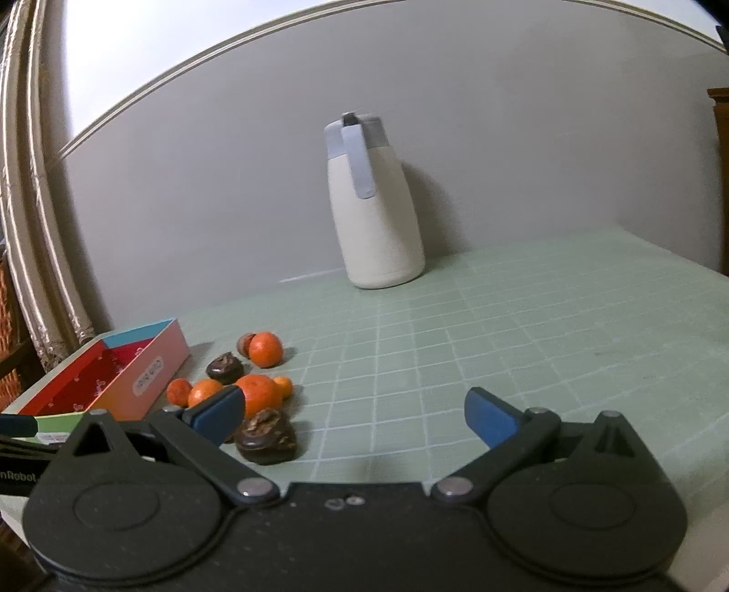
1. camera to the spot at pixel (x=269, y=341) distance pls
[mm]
About 356 millimetres.
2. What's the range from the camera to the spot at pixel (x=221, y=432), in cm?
About 10.7 centimetres.
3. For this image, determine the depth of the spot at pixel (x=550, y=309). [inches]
About 12.6 inches.
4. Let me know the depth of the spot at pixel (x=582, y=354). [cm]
About 23.4 centimetres.
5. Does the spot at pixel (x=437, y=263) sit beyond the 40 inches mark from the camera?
Nope.
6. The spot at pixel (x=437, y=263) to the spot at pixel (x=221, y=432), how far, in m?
About 0.510 metres.
